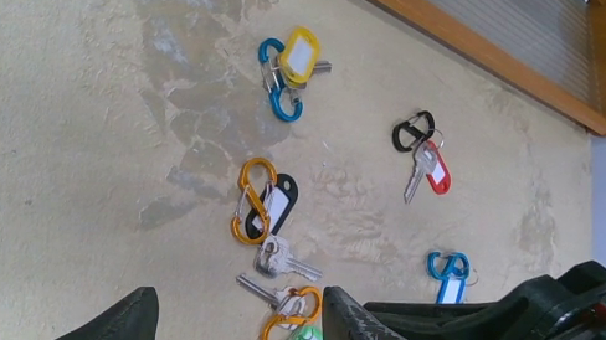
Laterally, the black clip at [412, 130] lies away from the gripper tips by 12cm to the right.
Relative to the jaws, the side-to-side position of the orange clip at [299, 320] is 3cm to the right.
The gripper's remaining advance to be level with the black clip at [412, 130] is 22cm.
